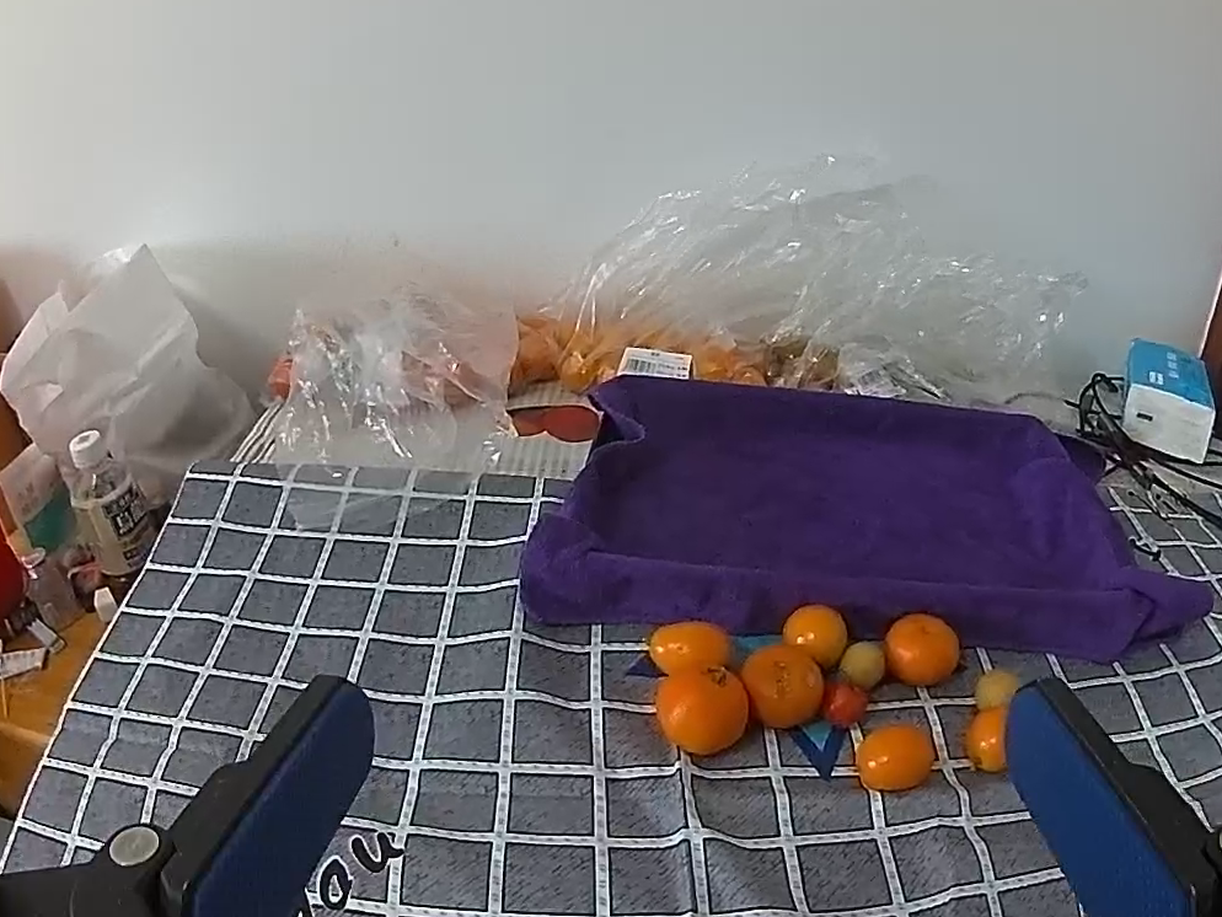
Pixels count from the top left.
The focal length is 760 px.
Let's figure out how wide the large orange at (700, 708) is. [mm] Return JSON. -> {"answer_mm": 41}
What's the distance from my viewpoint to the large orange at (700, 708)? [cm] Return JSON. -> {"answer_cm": 32.0}
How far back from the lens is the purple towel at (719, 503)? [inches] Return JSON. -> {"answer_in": 19.2}
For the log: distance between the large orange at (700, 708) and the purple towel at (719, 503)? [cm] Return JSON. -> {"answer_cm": 18.7}
